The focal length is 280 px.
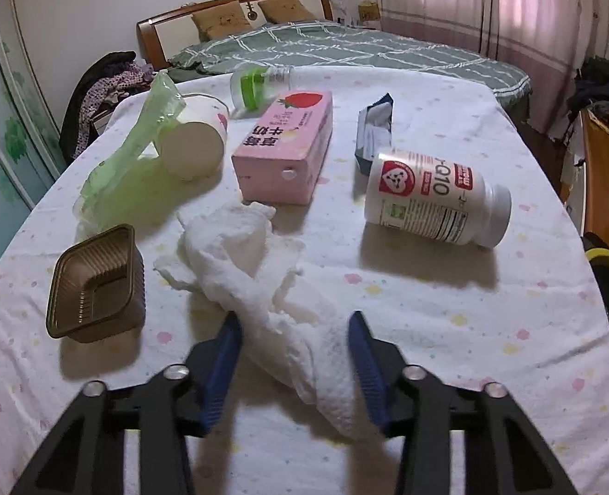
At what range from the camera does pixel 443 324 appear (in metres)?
0.13

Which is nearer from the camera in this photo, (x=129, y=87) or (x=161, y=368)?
(x=161, y=368)

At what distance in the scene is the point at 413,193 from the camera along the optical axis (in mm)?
136

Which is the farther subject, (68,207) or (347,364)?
(68,207)

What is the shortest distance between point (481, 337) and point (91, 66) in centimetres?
245.8

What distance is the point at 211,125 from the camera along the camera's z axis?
0.639 feet

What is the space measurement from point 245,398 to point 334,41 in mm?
2052

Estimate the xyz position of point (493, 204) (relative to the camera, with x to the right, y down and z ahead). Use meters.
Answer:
(0.101, -0.023, 0.126)

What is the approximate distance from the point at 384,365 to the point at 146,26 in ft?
8.01

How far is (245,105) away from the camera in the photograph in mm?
300

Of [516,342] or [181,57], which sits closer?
[516,342]

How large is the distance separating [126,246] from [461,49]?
93.16 inches

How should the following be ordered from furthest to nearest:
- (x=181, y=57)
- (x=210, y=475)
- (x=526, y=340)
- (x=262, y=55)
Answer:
(x=181, y=57)
(x=262, y=55)
(x=526, y=340)
(x=210, y=475)

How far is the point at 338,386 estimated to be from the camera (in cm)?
9.8

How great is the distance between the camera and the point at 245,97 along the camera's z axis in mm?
291

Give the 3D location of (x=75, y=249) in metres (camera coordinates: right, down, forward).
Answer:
(-0.154, 0.001, 0.146)

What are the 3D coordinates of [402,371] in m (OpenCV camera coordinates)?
(0.030, 0.037, 0.077)

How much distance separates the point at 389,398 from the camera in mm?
69

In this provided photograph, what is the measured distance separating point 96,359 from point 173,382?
105mm

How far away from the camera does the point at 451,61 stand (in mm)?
1191

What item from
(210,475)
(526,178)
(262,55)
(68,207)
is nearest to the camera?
(210,475)

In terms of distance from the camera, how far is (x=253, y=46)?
5.157 ft

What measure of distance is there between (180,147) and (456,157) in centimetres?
23.3
